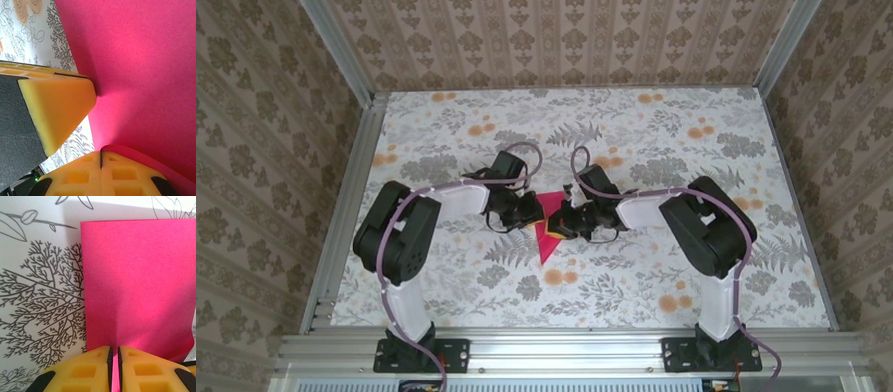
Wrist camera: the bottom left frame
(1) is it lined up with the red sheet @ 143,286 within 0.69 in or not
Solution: Nope.
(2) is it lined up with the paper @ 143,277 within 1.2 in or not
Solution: Nope.
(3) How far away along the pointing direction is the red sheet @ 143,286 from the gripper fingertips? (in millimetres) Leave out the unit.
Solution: 14
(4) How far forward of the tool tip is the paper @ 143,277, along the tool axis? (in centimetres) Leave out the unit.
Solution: 1.4
